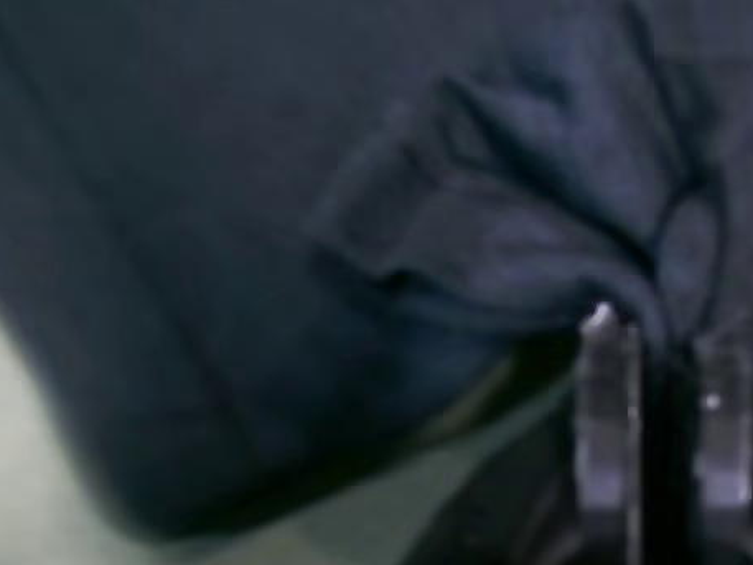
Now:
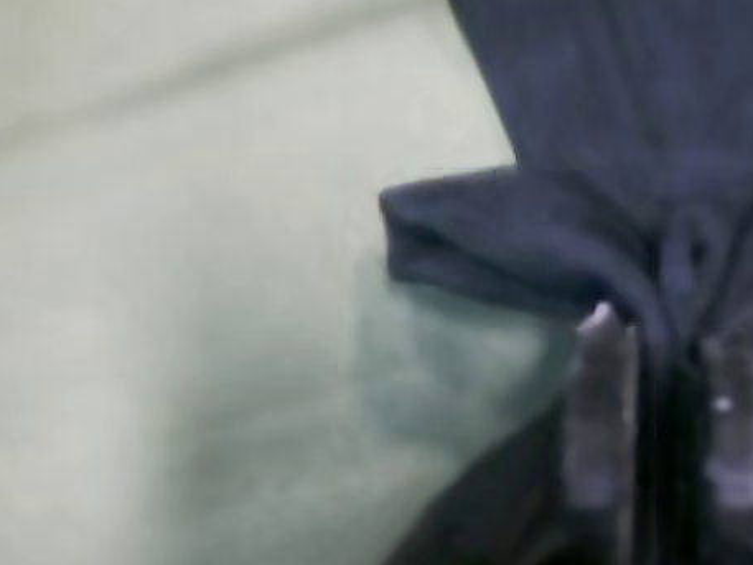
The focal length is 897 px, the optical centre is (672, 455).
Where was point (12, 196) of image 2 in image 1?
out of view
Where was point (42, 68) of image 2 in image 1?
out of view
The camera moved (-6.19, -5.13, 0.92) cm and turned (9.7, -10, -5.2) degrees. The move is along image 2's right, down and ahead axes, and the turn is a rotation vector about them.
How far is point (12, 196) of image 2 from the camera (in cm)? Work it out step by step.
Same point in image 1: out of view, so can't triangulate
Depth ≈ 12.7 cm
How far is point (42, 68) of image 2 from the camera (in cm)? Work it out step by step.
Same point in image 1: out of view, so can't triangulate
Depth ≈ 12.8 cm
